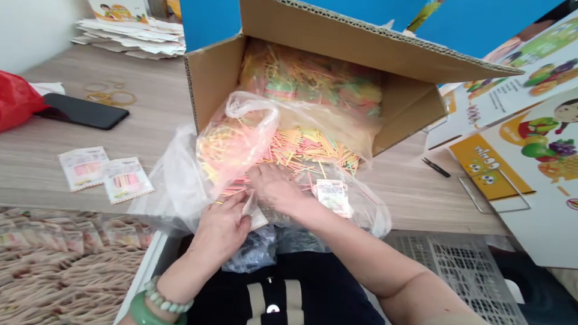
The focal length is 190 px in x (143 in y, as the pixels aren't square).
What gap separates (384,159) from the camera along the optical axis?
1.925ft

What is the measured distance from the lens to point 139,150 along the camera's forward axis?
1.220ft

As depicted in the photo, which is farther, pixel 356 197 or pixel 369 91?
pixel 369 91

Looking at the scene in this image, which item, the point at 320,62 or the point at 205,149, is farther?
the point at 320,62

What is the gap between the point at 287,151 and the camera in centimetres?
42.8

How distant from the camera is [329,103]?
458 millimetres

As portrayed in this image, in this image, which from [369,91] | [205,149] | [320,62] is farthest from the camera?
[369,91]

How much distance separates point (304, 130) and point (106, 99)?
1.548 feet

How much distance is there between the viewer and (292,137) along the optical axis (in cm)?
42.9

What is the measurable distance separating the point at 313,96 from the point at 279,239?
47.0 cm

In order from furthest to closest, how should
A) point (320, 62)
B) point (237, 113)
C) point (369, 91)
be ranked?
1. point (369, 91)
2. point (320, 62)
3. point (237, 113)

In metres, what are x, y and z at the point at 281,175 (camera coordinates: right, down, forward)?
(-0.014, 0.033, 0.351)

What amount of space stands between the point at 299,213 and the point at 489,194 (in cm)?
67.8

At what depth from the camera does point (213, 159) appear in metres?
0.371

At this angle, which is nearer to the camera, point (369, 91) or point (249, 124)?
point (249, 124)

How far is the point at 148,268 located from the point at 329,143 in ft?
1.719

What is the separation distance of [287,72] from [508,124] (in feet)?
2.235

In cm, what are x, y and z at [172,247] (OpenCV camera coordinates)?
(-25.7, 24.7, 42.1)

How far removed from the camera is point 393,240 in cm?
109.2

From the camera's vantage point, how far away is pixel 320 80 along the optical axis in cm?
43.4

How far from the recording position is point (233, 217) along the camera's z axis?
290 mm

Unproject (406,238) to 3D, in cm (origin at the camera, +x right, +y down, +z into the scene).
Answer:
(61.2, 52.5, 101.9)

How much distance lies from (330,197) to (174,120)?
1.435ft
